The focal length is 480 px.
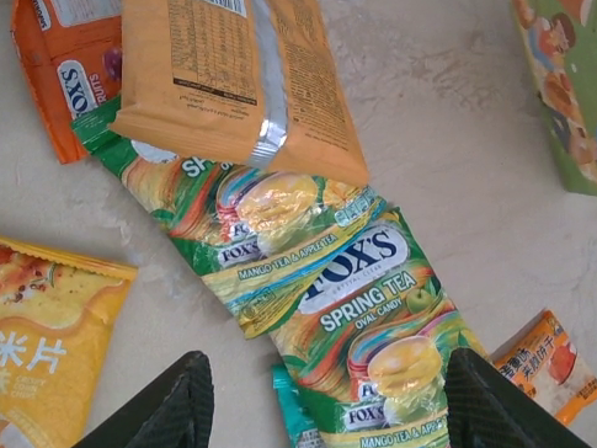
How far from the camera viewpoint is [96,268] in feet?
0.881

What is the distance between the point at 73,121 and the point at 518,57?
40.3cm

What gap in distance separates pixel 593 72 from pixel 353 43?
0.185 meters

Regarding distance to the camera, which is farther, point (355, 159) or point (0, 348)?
point (355, 159)

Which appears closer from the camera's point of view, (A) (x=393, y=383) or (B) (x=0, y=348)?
(B) (x=0, y=348)

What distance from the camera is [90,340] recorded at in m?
0.263

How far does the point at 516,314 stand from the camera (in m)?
0.393

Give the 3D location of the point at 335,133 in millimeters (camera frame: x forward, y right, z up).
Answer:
(286, 22, 54)

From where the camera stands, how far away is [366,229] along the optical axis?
1.099ft

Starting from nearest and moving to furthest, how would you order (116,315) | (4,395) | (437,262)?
(4,395) < (116,315) < (437,262)

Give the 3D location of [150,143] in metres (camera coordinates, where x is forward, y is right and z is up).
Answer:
(0.225, -0.068, 0.038)

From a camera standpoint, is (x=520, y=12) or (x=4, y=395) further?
(x=520, y=12)

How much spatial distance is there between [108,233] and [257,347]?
11.6cm

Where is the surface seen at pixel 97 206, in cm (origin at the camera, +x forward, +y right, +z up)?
(29.3, -12.0, 1.1)

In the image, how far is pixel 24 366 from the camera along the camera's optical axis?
9.74 inches

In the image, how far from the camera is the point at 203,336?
30.1cm

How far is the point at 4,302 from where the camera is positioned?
248mm

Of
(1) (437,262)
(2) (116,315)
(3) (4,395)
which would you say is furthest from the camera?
(1) (437,262)

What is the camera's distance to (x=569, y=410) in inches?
14.67

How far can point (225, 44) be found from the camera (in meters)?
0.245

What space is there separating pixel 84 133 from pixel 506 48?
15.24 inches

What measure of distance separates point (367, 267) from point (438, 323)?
0.059m

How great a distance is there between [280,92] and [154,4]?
7.5 centimetres
